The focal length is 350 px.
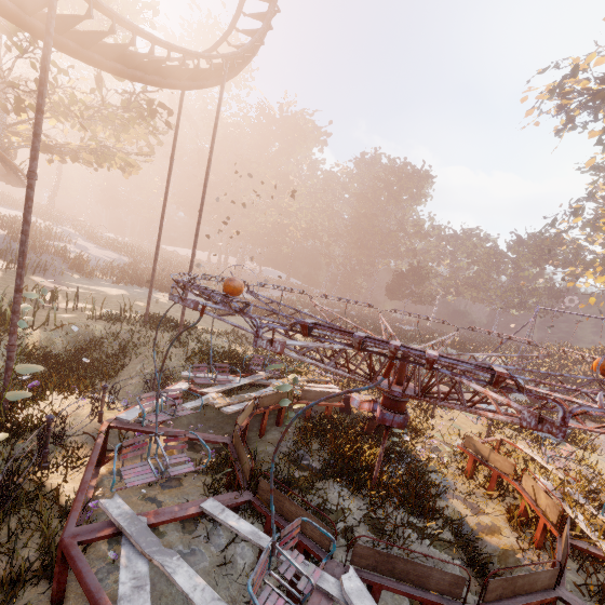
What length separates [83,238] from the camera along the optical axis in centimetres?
4205

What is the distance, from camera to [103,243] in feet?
136

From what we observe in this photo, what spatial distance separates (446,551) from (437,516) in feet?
3.27

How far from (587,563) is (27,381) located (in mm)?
14685

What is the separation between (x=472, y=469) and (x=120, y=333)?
44.9ft

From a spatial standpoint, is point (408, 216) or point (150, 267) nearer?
point (150, 267)

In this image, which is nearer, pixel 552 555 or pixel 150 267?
pixel 552 555

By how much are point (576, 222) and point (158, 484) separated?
114 feet

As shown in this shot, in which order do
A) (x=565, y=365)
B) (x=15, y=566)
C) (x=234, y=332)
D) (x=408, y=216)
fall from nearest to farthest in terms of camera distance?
1. (x=15, y=566)
2. (x=234, y=332)
3. (x=565, y=365)
4. (x=408, y=216)

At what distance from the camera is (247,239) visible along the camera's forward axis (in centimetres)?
7378

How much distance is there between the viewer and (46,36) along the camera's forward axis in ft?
24.4

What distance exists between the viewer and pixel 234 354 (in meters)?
15.6

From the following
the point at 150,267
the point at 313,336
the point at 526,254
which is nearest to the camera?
the point at 313,336

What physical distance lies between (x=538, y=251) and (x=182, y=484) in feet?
204

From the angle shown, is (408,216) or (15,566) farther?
(408,216)

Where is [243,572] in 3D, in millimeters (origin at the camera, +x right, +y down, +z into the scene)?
(-937, 4285, 5293)

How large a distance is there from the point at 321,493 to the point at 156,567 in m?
3.61

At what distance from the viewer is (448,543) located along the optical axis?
6595mm

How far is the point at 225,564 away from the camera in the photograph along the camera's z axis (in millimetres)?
5056

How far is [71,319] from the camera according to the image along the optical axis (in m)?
14.7

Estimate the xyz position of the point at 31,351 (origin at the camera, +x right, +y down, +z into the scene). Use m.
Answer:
(-8.74, 1.61, 10.85)

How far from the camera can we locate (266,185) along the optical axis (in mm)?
63759

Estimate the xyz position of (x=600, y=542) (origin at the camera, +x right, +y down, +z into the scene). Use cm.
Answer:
(559, 453, 649)
